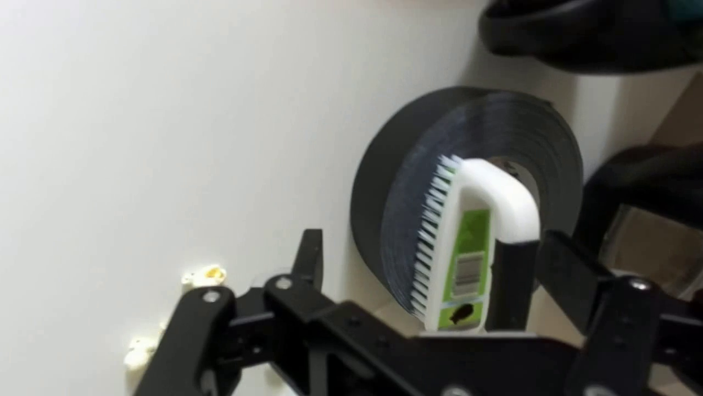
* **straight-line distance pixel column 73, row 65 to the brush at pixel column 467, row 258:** 22.3 centimetres
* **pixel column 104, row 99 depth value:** 19.8 centimetres
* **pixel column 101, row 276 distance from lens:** 22.2 centimetres
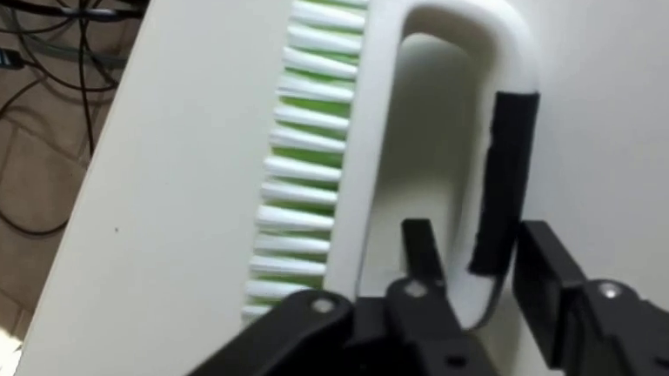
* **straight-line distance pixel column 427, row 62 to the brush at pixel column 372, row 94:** 3.6 centimetres
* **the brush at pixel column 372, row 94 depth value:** 15.0 centimetres
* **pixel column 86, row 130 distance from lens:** 110.4 centimetres
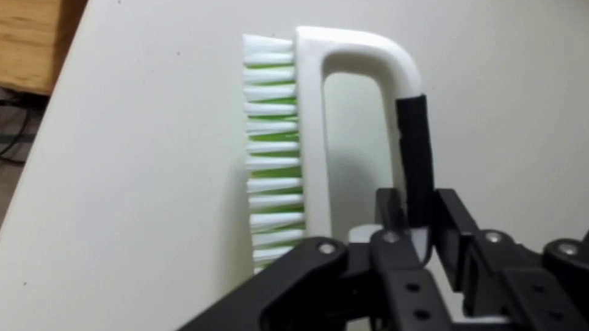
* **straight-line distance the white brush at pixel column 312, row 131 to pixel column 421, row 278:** 6.7 centimetres
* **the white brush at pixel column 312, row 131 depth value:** 15.0 centimetres
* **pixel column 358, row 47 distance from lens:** 15.1 centimetres
